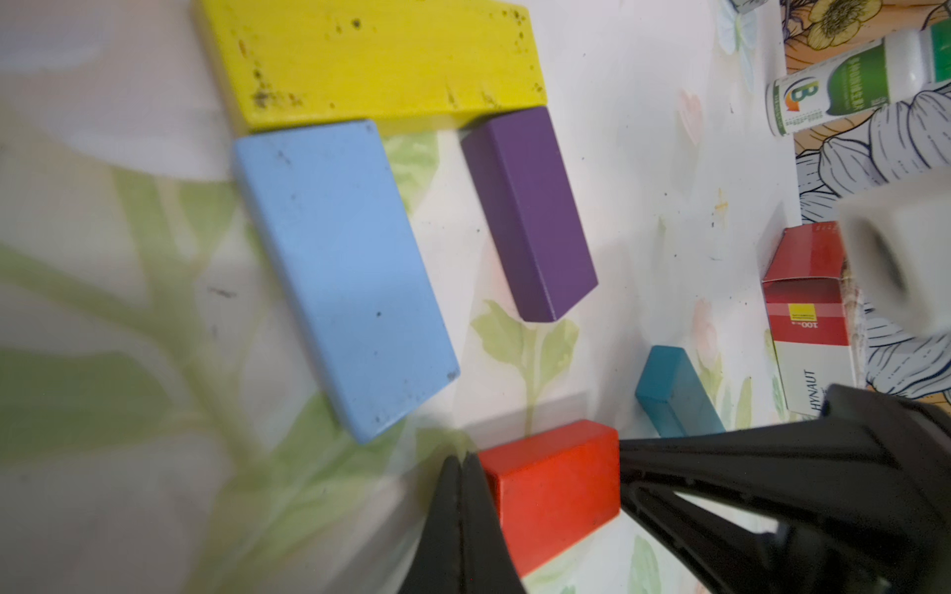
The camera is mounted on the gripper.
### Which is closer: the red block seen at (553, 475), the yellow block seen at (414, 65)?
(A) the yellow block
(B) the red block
(A)

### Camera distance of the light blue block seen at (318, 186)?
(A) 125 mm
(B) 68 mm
(B)

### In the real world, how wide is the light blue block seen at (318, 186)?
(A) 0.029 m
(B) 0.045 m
(A)

